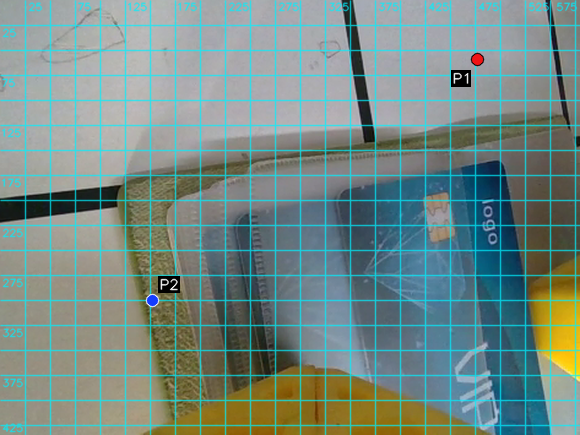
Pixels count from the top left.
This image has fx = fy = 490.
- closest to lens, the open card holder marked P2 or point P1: open card holder marked P2
